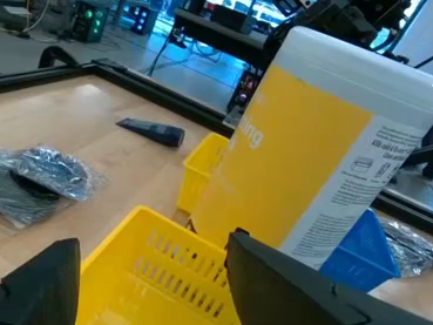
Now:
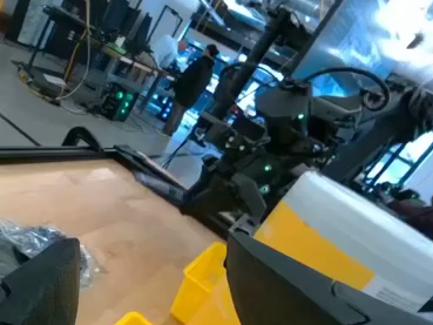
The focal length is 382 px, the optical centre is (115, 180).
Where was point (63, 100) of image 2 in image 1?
[31, 31]
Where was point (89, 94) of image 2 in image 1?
[57, 19]
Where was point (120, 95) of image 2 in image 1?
[89, 14]
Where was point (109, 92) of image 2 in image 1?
[77, 12]
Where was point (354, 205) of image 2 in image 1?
[346, 49]
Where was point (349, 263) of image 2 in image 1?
[345, 108]
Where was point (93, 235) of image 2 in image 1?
[88, 148]
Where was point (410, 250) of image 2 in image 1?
[406, 82]
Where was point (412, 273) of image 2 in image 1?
[409, 106]
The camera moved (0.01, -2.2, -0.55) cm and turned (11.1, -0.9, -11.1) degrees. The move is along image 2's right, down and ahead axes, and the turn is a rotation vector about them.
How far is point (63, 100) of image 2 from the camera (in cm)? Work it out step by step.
Same point in image 1: (31, 31)
Lens distortion: small
Without the rotation = (31, 31) rotated by (-11.1, 0.9, 11.1) degrees = (63, 99)
Parallax in y = 99 - 100 = -1 px, too small to triangulate
Depth by eye ~ 483.3 cm
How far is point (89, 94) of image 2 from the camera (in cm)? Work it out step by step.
Same point in image 1: (57, 19)
Lens distortion: small
Without the rotation = (57, 19) rotated by (-11.1, 0.9, 11.1) degrees = (90, 93)
Parallax in x = 90 - 89 = 1 px, too small to triangulate
Depth by eye ~ 509.2 cm
